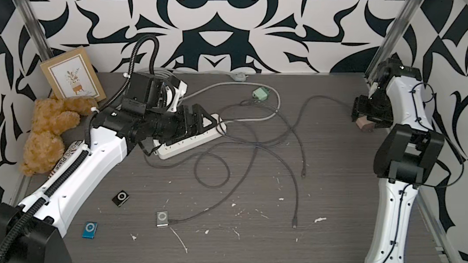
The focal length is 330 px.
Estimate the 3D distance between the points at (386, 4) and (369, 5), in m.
0.051
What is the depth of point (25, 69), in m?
1.068
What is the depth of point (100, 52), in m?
1.191
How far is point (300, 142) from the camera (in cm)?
104.8
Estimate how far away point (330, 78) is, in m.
1.251
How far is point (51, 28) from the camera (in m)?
1.109
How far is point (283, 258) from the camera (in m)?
0.832
